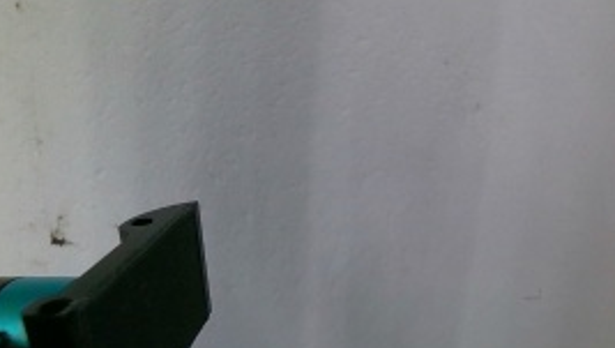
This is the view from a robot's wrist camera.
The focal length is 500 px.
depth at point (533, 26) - 18.2 centimetres
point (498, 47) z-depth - 18.5 centimetres
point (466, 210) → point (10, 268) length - 19.0 centimetres
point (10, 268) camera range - 22.3 centimetres
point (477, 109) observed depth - 18.8 centimetres
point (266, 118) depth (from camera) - 20.0 centimetres
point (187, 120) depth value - 20.4 centimetres
